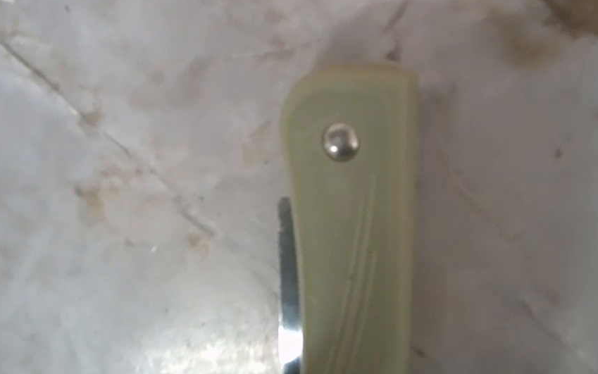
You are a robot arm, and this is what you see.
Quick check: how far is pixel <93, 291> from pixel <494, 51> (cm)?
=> about 9.2cm
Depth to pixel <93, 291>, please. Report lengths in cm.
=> about 10.7cm
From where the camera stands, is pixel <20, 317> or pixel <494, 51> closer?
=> pixel <494, 51>
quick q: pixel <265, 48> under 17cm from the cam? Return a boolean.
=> true
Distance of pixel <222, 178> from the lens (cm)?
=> about 9.3cm
